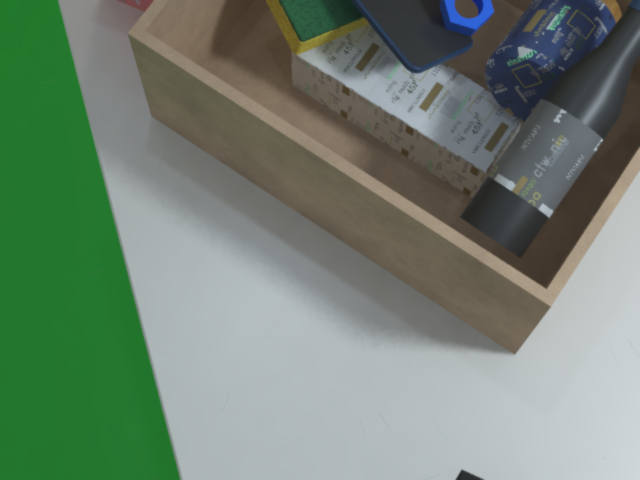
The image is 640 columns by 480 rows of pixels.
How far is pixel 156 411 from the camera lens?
1.910 m

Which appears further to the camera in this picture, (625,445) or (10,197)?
(10,197)

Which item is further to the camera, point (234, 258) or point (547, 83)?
point (234, 258)

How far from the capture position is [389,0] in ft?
3.518

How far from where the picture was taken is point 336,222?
1.106m

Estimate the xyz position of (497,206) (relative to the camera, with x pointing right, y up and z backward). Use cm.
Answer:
(14.0, 2.6, -99.8)

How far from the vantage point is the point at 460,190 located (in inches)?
45.55

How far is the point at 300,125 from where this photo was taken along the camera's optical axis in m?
1.176

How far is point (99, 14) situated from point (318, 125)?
0.240 meters

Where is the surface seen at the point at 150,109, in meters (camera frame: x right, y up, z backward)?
(-0.156, 0.120, -1.162)

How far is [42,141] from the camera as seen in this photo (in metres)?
2.039

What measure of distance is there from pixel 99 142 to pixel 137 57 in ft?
0.464

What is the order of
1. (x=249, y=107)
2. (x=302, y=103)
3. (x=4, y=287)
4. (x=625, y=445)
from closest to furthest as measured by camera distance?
(x=249, y=107), (x=625, y=445), (x=302, y=103), (x=4, y=287)

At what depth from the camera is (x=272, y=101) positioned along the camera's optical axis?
3.881 feet

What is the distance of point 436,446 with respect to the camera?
3.579 ft

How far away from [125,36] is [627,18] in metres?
0.476

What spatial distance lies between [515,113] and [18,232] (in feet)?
3.648

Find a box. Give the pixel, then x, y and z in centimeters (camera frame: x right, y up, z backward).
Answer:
(409, 106), at (7.8, 11.7, -110.7)
